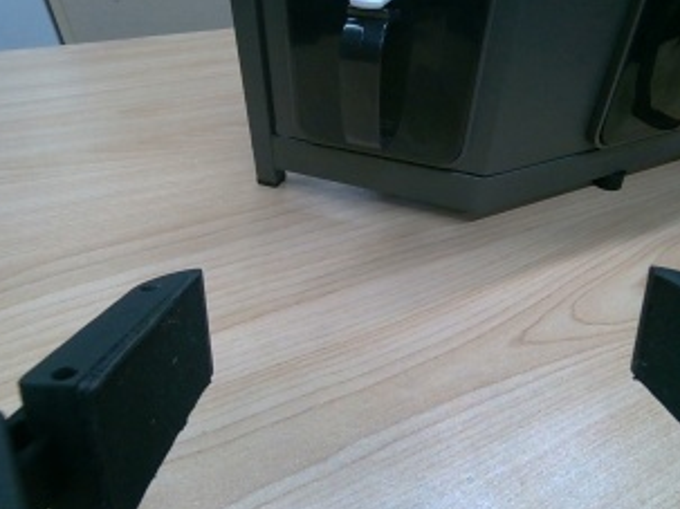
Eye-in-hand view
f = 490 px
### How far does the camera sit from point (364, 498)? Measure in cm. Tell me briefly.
It's roughly 13.9cm from the lens.

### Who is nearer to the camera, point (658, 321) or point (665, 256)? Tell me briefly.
Point (658, 321), by the look of it.

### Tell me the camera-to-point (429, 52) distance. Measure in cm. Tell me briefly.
Somewhere near 19.7cm.

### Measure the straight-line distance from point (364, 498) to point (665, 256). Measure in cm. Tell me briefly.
18.6cm or so.

